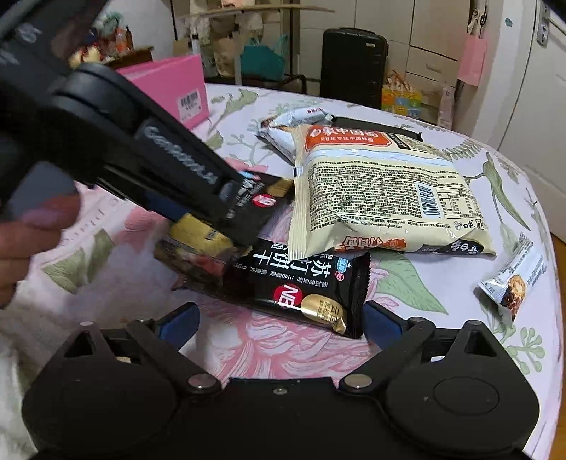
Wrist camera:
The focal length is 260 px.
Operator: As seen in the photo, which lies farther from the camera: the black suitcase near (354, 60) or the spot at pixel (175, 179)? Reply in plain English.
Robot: The black suitcase near (354, 60), it's more distant.
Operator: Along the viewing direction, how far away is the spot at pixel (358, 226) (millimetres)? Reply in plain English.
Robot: I'd estimate 165 millimetres.
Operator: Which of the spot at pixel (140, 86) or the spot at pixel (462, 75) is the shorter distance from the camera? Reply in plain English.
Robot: Pretty sure it's the spot at pixel (140, 86).
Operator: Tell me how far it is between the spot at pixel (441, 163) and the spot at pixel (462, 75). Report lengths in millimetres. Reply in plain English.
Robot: Approximately 1231 millimetres.
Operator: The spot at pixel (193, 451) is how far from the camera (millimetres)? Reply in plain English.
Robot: The spot at pixel (193, 451) sits about 36 millimetres away.
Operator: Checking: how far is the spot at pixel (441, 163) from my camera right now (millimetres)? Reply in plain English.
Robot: I'd say 194 millimetres.
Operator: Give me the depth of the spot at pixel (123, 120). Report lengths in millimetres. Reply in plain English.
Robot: Approximately 63 millimetres.
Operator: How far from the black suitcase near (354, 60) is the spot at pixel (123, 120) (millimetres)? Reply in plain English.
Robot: 1574 millimetres
